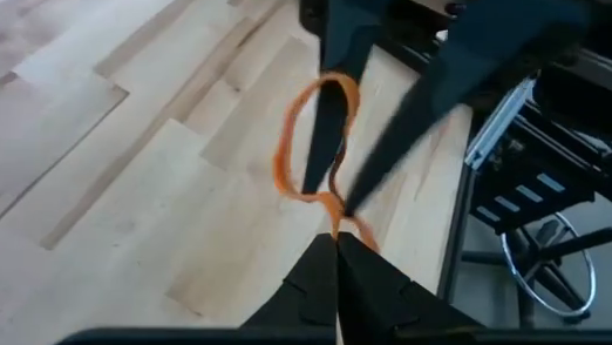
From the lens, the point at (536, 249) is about 1.472 m away.
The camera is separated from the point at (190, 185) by 0.341 m.
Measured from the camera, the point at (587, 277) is 1.548 m away.
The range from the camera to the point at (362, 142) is 0.447 m.
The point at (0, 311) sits 0.248 m from the camera.
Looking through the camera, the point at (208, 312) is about 0.296 m away.
